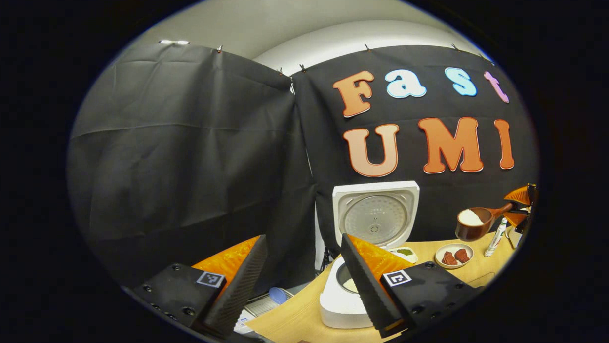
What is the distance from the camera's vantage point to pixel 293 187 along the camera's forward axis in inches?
38.94

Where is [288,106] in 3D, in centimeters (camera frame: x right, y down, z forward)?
(-11.6, -54.9, 107.9)

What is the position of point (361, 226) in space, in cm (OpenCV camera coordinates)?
(16.9, 18.3, 41.7)

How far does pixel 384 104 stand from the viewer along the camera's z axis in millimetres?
732

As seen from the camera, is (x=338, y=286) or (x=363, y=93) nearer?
(x=338, y=286)

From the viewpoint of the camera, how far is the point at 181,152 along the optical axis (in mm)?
420

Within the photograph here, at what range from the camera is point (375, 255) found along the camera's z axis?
0.318 ft

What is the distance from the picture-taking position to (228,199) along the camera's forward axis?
0.59 metres

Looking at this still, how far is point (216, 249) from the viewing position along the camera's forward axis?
0.51 metres

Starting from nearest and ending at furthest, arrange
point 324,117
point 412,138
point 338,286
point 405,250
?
point 338,286 < point 405,250 < point 412,138 < point 324,117

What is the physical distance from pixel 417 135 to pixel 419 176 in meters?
0.24

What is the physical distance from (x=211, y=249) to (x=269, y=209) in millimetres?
391

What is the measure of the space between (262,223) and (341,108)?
0.91 meters

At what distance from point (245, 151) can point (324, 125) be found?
601 mm

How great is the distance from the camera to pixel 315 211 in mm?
1170

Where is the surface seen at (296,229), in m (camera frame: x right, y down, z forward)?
(-0.055, 0.439, 0.986)

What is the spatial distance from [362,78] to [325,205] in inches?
40.12

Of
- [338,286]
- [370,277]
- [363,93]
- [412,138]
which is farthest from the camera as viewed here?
[363,93]

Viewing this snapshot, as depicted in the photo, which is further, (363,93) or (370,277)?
(363,93)

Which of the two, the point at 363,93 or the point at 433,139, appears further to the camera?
the point at 363,93

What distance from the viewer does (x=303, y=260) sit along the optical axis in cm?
105.4

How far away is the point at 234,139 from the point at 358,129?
0.68 metres

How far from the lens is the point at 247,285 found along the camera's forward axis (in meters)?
0.08
